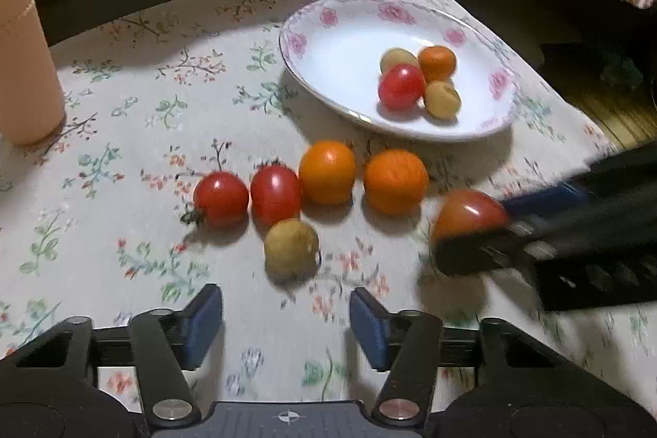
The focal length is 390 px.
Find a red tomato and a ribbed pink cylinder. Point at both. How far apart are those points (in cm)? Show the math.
Red tomato: pixel (276, 187), depth ≈ 20.0 cm
Ribbed pink cylinder: pixel (21, 76), depth ≈ 19.8 cm
Offset in the image plane ≈ 18.5 cm
Depth offset = 20.0 - 19.8 = 0.2 cm
Total distance = √(offset in the image plane² + depth offset²) = √(18.5² + 0.2²) = 18.5 cm
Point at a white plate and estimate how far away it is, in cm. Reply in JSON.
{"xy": [333, 43], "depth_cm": 29.8}
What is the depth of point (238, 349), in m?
0.17
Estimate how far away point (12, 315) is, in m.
0.17
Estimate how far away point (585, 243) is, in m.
0.08
